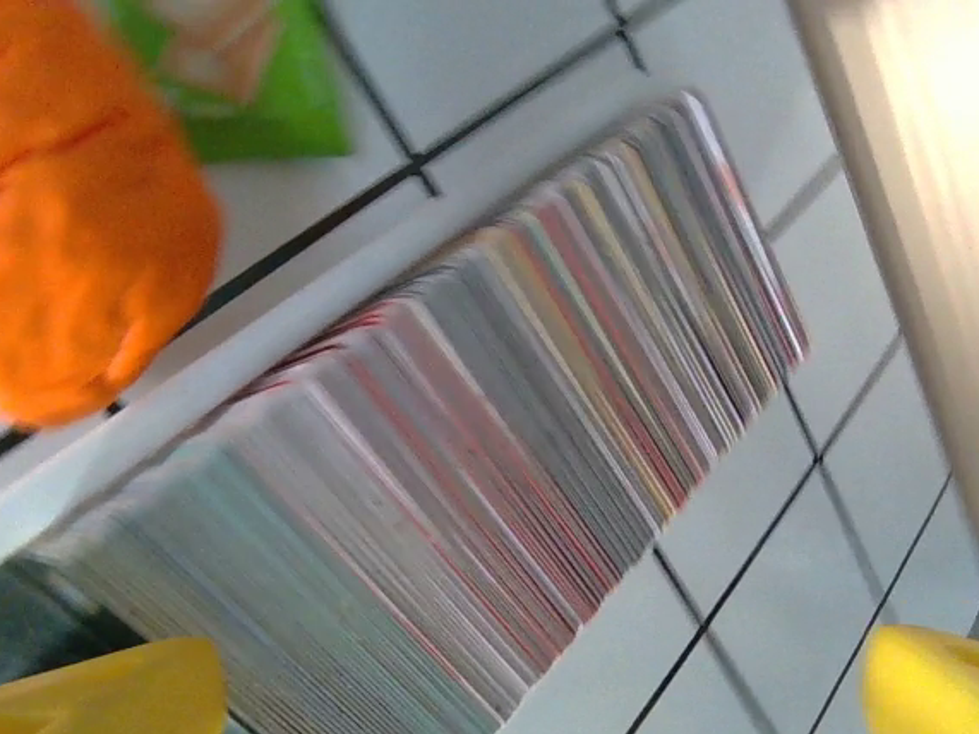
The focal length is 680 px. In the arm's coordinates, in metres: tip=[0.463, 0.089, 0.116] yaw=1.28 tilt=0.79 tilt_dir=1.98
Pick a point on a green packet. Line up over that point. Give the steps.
Green packet: pixel (249, 71)
Spot straight below the gripper: (398, 606)
Gap right in the picture ≈ -0.016 m
Gap up in the picture ≈ 0.113 m
Picture right, in the arm's axes = (cos(yaw), sin(yaw)) = (cos(1.28), sin(1.28)) = (0.287, 0.958)
Picture up, in the arm's axes = (-sin(yaw), cos(yaw)) = (-0.958, 0.287)
Move = gap right × picture right + gap up × picture up = -0.016 × (0.287, 0.958) + 0.113 × (-0.958, 0.287) = (-0.113, 0.017) m
New position = tip + move = (0.463, 0.089) + (-0.113, 0.017) = (0.350, 0.106) m
Length of the move = √((-0.113)² + 0.017²) = 0.114 m
Lined up already (within 0.02 m)? 0.114 ≥ 0.02, so no
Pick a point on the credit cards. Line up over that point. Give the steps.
Credit cards: pixel (489, 463)
Spot straight below the gripper: (398, 606)
Gap right in the picture ≈ 0.020 m
Gap up in the picture ≈ 0.026 m
Picture right, in the arm's axes = (cos(yaw), sin(yaw)) = (cos(1.28), sin(1.28)) = (0.287, 0.958)
Picture up, in the arm's axes = (-sin(yaw), cos(yaw)) = (-0.958, 0.287)
Move = gap right × picture right + gap up × picture up = 0.020 × (0.287, 0.958) + 0.026 × (-0.958, 0.287) = (-0.019, 0.027) m
New position = tip + move = (0.463, 0.089) + (-0.019, 0.027) = (0.444, 0.116) m
Length of the move = √((-0.019)² + 0.027²) = 0.033 m
Lined up already (within 0.02 m)? 0.033 ≥ 0.02, so no
